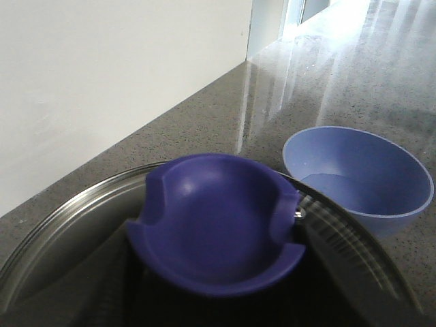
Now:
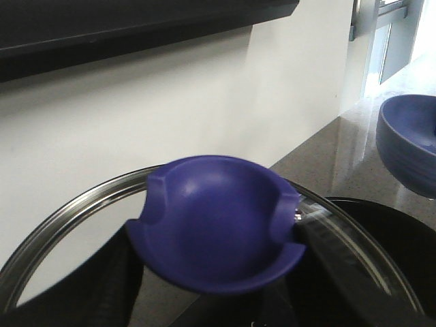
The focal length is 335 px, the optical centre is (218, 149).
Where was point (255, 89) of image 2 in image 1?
[111, 1]
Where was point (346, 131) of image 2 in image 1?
[253, 79]
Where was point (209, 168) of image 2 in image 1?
moved
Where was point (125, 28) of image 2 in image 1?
out of view
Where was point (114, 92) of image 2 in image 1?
out of view
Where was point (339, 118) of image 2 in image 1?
[246, 62]
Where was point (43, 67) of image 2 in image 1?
out of view
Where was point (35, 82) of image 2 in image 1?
out of view
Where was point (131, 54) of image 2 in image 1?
out of view
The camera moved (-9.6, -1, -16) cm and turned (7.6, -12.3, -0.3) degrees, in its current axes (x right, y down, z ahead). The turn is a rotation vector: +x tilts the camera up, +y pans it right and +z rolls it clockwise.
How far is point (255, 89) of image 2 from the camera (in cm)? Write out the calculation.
In image 1: (111, 1)
Lens distortion: small
Corrected for the turn = (111, 1) rotated by (-7.6, 12.3, 0.3) degrees = (190, 56)
Disparity in x = 190 - 255 = -65 px
Pixels from centre = 190 - 218 = -28 px
Depth = (focal length * move right - pixels from centre * move ahead) / disparity = (335 * (-9.6) - (-28) * (-16)) / (-65) = (-3216 - 448) / (-65) = -3664 / (-65) = 56.4 cm
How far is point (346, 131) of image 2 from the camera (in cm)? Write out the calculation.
In image 1: (253, 79)
Lens distortion: small
Corrected for the turn = (253, 79) rotated by (-7.6, 12.3, 0.3) degrees = (328, 123)
Disparity in x = 328 - 346 = -18 px
Pixels from centre = 328 - 218 = 110 px
Depth = (focal length * move right - pixels from centre * move ahead) / disparity = (335 * (-9.6) - 110 * (-16)) / (-18) = (-3216 - (-1760)) / (-18) = -1456 / (-18) = 80.9 cm
